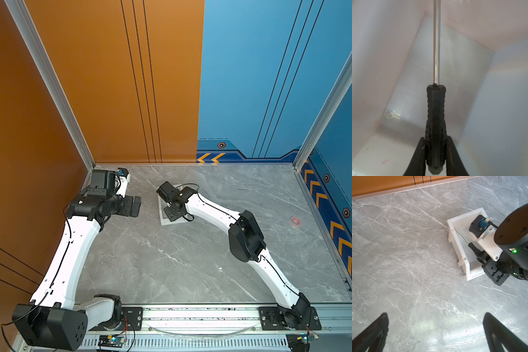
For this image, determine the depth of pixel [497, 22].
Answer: Around 8.7 centimeters.
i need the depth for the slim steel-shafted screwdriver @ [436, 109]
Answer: Around 7.8 centimeters.
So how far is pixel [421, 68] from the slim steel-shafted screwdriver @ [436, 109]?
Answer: Around 5.9 centimeters.
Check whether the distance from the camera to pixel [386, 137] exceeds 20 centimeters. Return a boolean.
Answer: False
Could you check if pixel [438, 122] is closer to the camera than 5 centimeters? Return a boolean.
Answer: False
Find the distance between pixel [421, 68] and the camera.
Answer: Around 11.8 centimeters.
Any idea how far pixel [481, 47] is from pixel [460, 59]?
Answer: Around 3.2 centimeters.
